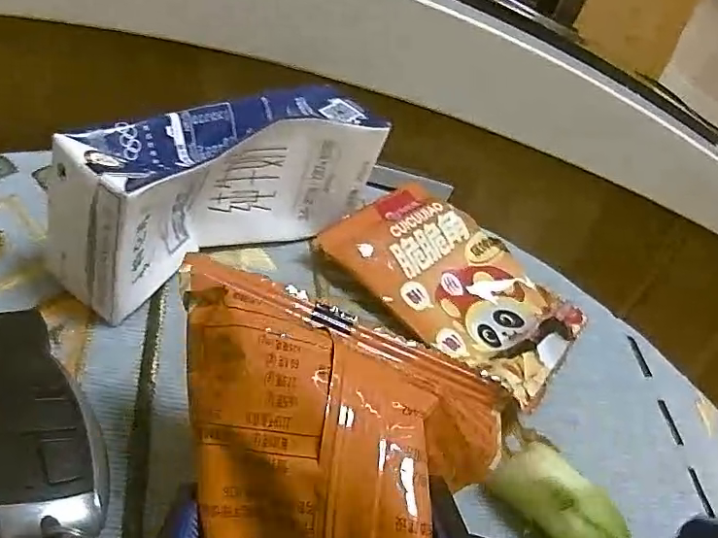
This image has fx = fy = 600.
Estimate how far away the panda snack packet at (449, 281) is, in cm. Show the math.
Physical span ≈ 10.3 cm
Edge pixels: (357, 212), (557, 364)
Span in the image = √((557 − 357)² + (364 − 212)²) = 251 px
Depth = focal length × physical span / span in the image = 600 × 10.3 / 251 = 24.6 cm
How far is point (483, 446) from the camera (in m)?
0.128
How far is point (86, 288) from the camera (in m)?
0.178
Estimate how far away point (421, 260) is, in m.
0.245
